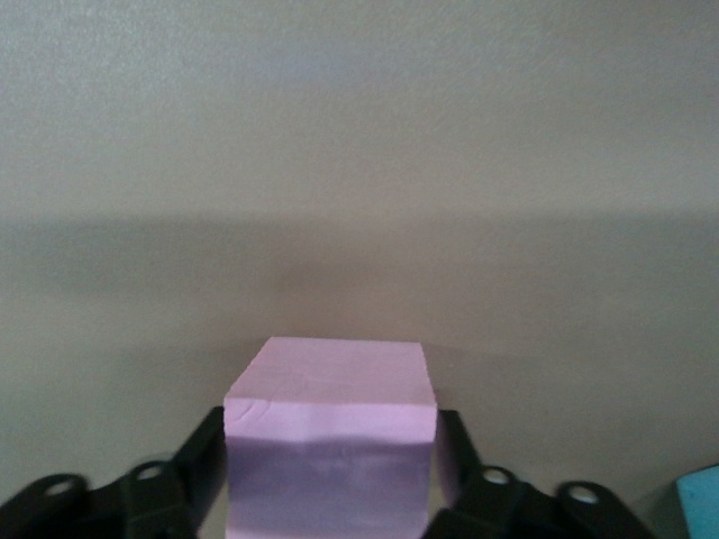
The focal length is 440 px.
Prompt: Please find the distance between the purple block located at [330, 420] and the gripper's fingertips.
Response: About 46 millimeters from the purple block located at [330, 420].

